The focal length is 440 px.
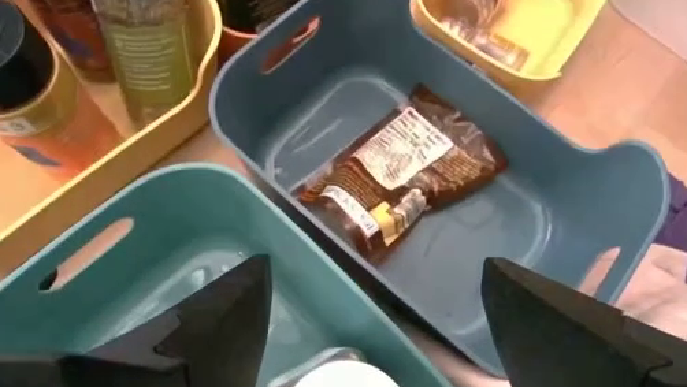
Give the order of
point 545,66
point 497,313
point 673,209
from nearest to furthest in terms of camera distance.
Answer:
point 497,313 < point 673,209 < point 545,66

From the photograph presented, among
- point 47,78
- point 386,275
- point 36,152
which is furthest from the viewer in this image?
point 386,275

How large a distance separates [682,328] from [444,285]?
115 mm

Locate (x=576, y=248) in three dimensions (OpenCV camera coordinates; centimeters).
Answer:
(13.1, 3.1, 25.3)

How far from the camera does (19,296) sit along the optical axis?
0.593 ft

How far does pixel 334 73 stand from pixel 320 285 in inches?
6.14

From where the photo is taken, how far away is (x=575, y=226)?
0.876 ft

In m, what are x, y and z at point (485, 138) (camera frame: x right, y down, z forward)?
(0.091, -0.035, 0.289)

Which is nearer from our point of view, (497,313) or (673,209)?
(497,313)

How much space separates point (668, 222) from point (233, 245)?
276 mm

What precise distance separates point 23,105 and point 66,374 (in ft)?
0.65

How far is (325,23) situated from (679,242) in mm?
261

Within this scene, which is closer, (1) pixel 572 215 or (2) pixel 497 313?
(2) pixel 497 313

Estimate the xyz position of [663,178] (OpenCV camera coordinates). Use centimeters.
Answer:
(15.5, -0.7, 22.0)

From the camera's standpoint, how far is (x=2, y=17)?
0.17 m

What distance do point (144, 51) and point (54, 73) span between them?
0.161ft

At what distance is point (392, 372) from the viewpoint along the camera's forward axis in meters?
0.21

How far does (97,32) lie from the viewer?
25.1cm

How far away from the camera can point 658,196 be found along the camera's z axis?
219mm

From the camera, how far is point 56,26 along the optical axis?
24.0cm

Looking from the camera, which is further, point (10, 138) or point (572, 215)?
point (572, 215)

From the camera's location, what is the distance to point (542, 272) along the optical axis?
0.26 m

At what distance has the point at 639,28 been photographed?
14.21 inches
